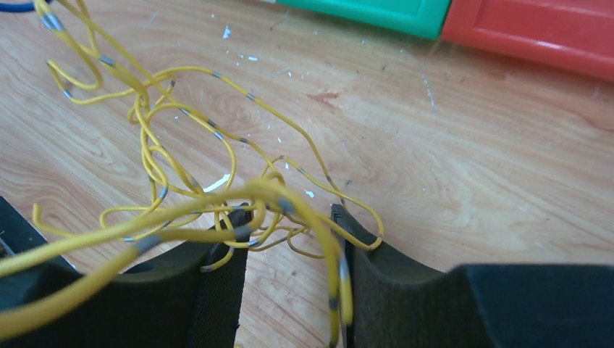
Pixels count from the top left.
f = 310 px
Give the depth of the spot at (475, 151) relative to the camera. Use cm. 18.5
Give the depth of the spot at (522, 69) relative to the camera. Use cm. 19.3
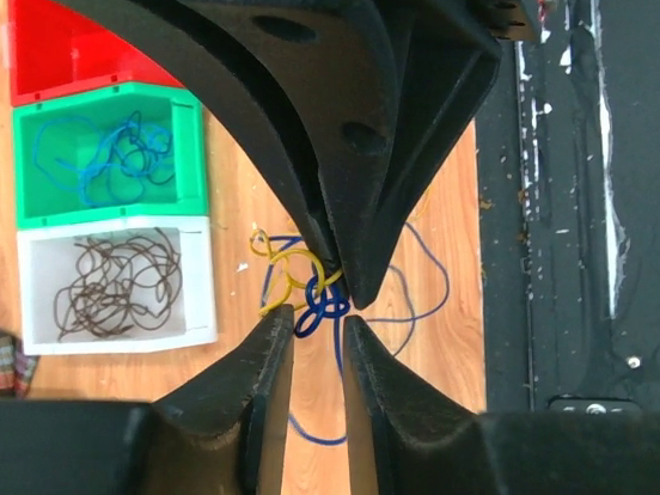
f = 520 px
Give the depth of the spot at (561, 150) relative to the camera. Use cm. 43.7
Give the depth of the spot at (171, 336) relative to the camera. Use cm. 46.6
